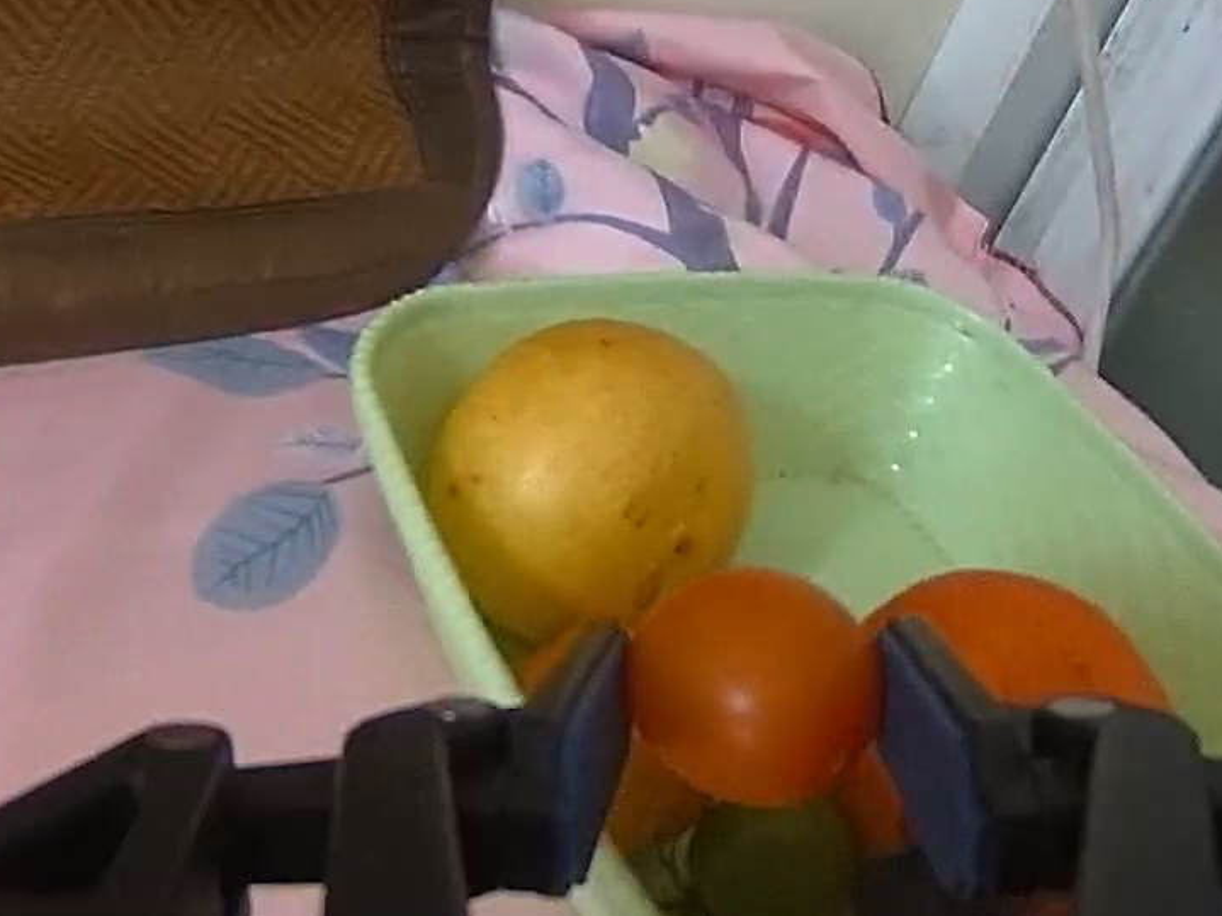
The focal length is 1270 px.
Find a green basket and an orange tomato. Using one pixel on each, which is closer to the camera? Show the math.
Green basket: pixel (915, 447), depth ≈ 32.8 cm
Orange tomato: pixel (755, 685), depth ≈ 14.1 cm
Depths: 14.1 < 32.8
Closer to the camera: orange tomato
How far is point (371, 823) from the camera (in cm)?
8.2
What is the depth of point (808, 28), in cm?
50.6
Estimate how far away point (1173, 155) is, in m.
0.495
